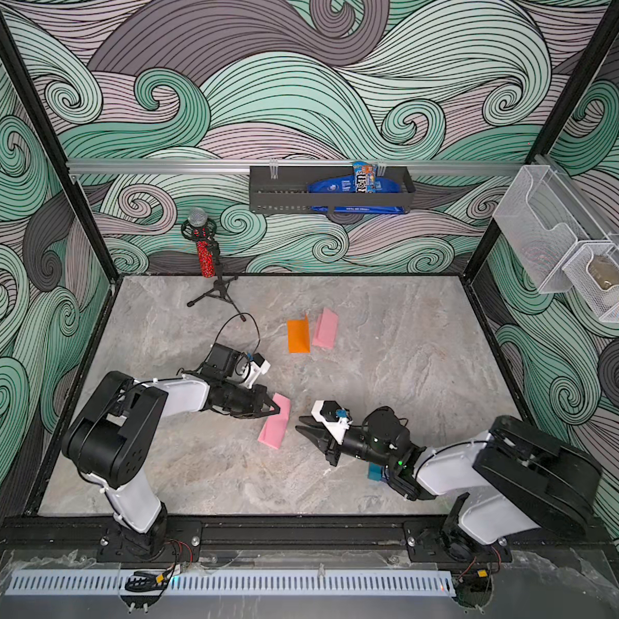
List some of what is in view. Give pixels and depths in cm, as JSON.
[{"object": "microphone on tripod", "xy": [198, 227], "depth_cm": 100.3}, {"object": "large clear plastic bin", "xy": [541, 224], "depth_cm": 80.1}, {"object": "blue snack packet", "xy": [364, 180], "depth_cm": 91.7}, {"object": "white slotted cable duct", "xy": [189, 581], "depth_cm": 71.1}, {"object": "small clear plastic bin", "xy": [608, 283], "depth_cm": 67.1}]
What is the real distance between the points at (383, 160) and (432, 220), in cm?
27.5
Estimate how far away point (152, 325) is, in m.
1.110
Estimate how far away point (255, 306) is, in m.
1.154
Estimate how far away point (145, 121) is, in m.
0.885
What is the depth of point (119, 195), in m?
1.059
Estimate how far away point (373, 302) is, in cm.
116.8
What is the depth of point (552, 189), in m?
0.865
